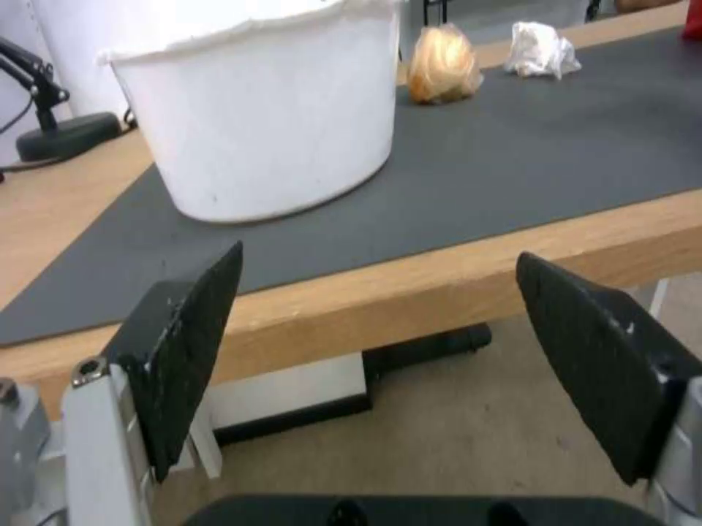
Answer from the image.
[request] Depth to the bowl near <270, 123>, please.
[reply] 20.4 cm.
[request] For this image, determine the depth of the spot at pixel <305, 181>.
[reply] 22.7 cm.
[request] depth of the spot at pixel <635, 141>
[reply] 24.4 cm.
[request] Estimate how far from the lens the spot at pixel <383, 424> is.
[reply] 105.4 cm.
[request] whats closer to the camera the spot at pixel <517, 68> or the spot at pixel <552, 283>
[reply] The spot at pixel <552, 283>.
